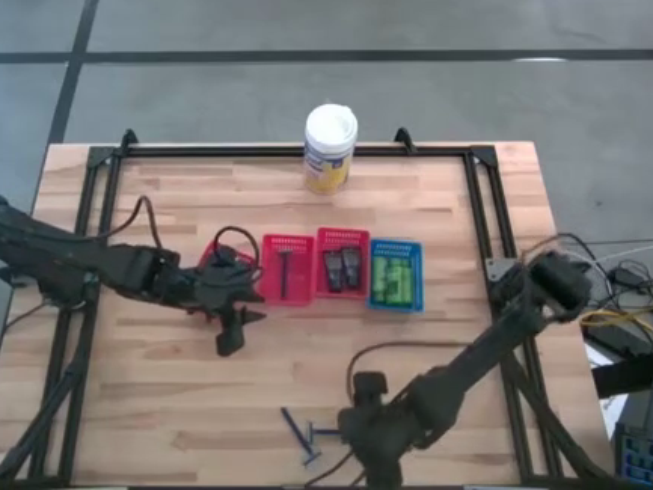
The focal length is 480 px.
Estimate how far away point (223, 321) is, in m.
0.790
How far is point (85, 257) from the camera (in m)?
0.685
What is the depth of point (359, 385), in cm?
85.7
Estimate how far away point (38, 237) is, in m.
0.667
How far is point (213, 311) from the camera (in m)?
0.785
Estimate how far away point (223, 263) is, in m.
0.779
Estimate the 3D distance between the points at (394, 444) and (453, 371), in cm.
13.5
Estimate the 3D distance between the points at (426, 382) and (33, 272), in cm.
66.3
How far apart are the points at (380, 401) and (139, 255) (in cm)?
51.4
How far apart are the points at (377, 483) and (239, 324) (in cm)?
34.0
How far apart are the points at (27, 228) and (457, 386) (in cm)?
63.8
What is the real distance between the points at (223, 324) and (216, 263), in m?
0.116
